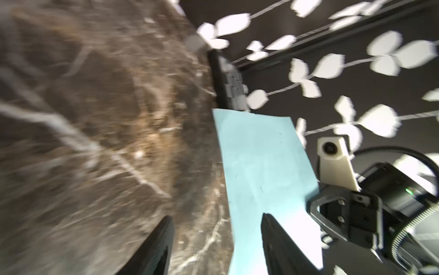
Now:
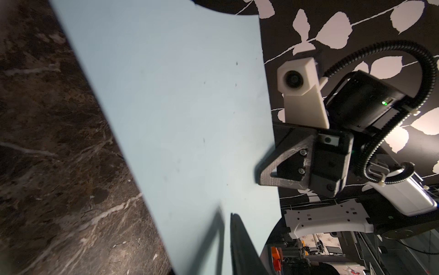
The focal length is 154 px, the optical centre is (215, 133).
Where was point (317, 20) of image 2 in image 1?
[359, 107]
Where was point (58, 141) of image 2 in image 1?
[174, 185]
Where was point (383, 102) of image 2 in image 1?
moved
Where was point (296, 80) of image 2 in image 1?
moved
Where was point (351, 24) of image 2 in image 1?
[396, 117]
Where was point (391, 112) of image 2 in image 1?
moved
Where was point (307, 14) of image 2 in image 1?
[348, 100]
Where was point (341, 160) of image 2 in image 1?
moved
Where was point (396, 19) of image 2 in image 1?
out of view
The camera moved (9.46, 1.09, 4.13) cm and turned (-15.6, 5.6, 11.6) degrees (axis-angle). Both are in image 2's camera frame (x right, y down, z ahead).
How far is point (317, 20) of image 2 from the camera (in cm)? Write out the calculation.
Same point in image 1: (359, 107)
Lens distortion: small, but non-square pixels can throw off triangulation
Depth by eye ~ 52.8 cm
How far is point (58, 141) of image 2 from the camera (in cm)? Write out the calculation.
Same point in image 1: (174, 185)
Lens distortion: small
Corrected for the turn = (174, 185) rotated by (15.6, -5.6, -11.6) degrees = (167, 151)
Parallax in x = 167 - 58 = 109 px
Pixels from centre = 167 - 215 = -48 px
Depth = (focal length * move right - pixels from centre * move ahead) / parallax = (154 * 9.46 - (-48) * 4.13) / 109 = (1456.84 - (-198.24)) / 109 = 1655.08 / 109 = 15.2 cm
